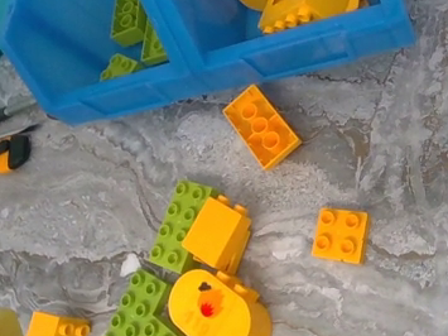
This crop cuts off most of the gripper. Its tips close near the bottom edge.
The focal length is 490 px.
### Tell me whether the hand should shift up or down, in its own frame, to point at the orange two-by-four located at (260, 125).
Down

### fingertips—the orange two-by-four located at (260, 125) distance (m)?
Approximately 0.268 meters

